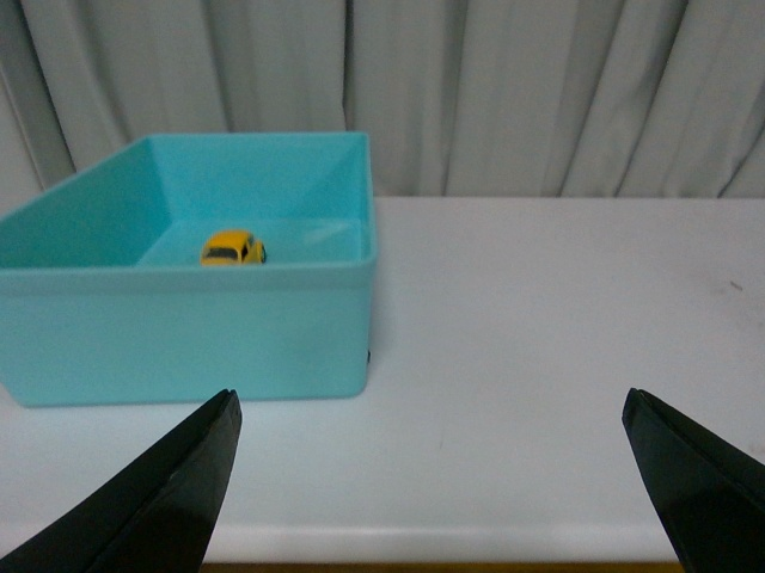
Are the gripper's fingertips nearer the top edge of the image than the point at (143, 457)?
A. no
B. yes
B
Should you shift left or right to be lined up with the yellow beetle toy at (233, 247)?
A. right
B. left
B
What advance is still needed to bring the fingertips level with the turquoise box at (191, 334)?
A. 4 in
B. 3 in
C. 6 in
C
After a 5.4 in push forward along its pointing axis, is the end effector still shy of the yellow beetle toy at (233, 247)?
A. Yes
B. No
A
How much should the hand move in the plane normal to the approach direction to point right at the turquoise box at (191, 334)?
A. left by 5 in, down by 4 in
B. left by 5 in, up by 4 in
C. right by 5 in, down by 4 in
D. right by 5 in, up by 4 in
A
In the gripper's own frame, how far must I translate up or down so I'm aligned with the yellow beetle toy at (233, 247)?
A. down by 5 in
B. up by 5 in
A
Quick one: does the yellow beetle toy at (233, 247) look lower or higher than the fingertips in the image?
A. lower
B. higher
B
